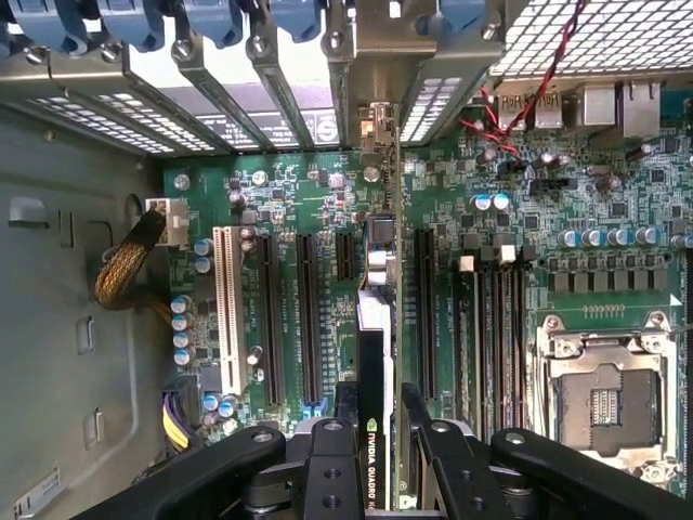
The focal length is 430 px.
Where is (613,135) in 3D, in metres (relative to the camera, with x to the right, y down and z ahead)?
(0.125, -0.061, 0.199)

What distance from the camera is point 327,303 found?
8.87 inches

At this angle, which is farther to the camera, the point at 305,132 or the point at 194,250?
the point at 194,250

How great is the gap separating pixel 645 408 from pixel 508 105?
175 millimetres

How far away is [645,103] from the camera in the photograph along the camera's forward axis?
0.623 feet

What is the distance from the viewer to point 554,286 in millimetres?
217

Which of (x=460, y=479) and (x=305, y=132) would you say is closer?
(x=460, y=479)

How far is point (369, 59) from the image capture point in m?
0.113

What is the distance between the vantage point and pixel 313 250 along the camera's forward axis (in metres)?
0.217

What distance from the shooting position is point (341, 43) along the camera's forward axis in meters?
0.111

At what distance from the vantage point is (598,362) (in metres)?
0.221

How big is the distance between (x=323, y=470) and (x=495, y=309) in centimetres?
15.9

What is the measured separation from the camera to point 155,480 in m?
0.087

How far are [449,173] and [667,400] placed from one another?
0.551 feet

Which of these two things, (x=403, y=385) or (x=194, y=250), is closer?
(x=403, y=385)

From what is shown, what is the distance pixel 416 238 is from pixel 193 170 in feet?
0.396

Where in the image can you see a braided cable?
(123, 272)

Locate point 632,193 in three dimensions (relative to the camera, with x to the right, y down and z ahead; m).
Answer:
(0.149, -0.037, 0.221)

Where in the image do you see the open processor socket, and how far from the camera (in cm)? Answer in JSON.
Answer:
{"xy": [605, 406], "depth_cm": 22.6}

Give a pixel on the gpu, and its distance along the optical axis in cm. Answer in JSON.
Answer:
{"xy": [377, 347], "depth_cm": 14.6}
